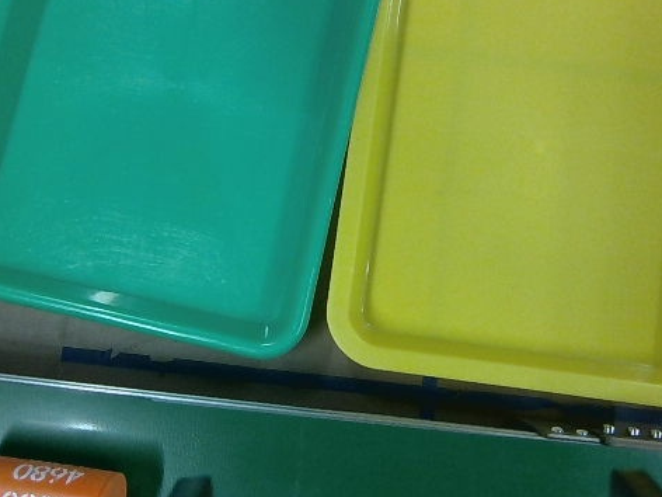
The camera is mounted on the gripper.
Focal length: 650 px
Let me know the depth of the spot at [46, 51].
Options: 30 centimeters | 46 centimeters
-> 46 centimeters
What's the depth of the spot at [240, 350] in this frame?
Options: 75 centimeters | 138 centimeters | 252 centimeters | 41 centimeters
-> 41 centimeters
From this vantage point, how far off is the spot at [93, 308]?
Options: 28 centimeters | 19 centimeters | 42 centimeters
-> 42 centimeters
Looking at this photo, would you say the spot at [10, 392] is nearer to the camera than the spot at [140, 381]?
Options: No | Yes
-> Yes
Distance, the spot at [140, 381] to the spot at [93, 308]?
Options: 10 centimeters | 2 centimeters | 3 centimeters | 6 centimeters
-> 6 centimeters
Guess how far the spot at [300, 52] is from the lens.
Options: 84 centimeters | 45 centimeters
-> 45 centimeters
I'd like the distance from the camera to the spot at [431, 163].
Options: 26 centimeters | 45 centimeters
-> 45 centimeters
